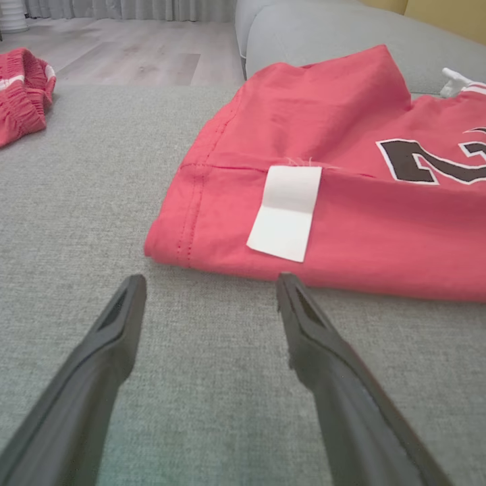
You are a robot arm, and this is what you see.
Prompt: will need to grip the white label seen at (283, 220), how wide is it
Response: 1.0 inches

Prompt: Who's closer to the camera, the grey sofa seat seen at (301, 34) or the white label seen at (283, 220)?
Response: the white label

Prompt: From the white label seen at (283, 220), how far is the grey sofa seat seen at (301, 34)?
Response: 31.1 inches

